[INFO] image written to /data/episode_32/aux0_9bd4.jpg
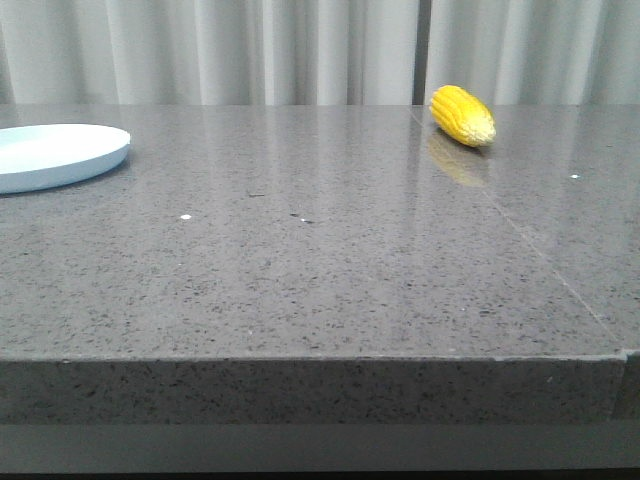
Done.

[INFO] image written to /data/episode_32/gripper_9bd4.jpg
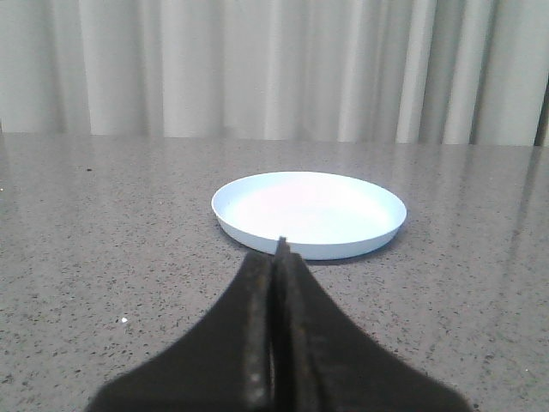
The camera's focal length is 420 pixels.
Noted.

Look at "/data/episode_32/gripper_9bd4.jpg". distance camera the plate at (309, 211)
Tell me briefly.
The plate at (309, 211) sits 0.439 meters from the camera.
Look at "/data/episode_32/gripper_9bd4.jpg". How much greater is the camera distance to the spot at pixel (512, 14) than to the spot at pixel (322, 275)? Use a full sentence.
The additional distance from the camera to the spot at pixel (512, 14), beyond the spot at pixel (322, 275), is 0.384 meters.
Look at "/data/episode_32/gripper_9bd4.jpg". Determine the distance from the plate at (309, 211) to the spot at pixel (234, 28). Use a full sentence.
The plate at (309, 211) and the spot at pixel (234, 28) are 0.398 meters apart.
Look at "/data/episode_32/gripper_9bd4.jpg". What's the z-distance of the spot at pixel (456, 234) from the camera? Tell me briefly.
The depth of the spot at pixel (456, 234) is 0.394 meters.
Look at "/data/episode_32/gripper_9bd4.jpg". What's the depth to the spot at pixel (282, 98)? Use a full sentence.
By my estimate, the spot at pixel (282, 98) is 0.726 meters from the camera.
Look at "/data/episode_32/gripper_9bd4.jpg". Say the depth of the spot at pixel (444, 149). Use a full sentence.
The spot at pixel (444, 149) has a depth from the camera of 0.717 meters.
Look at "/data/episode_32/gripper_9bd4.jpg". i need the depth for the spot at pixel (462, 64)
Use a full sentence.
The spot at pixel (462, 64) has a depth from the camera of 0.717 meters.
